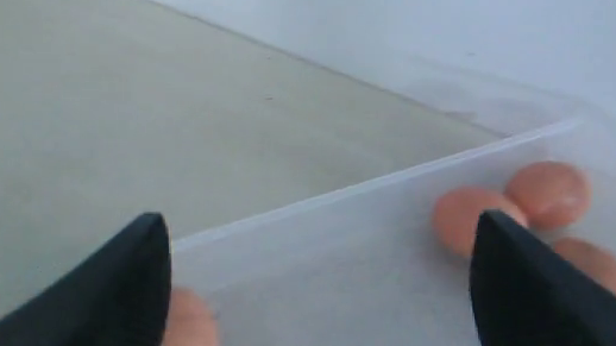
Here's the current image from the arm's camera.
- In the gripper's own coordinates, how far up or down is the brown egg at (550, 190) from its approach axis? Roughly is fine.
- It's 0.11 meters down.
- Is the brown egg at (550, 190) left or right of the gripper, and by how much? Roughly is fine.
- About 0.14 meters to the right, I think.
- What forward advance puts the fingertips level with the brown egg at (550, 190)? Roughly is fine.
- 0.22 meters.
